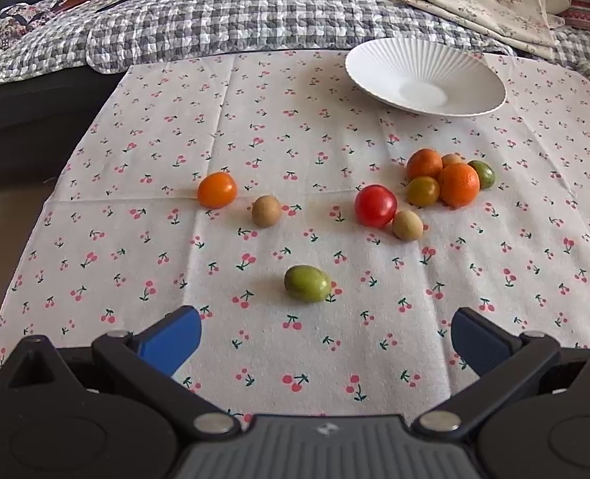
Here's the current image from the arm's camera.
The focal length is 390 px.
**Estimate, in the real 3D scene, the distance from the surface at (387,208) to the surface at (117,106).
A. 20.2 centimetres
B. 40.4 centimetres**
B.

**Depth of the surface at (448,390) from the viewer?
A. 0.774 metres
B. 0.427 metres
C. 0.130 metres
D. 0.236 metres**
D.

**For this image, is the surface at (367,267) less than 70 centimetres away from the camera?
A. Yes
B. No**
A.

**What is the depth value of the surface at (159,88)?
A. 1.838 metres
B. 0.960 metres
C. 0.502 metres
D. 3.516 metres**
C.

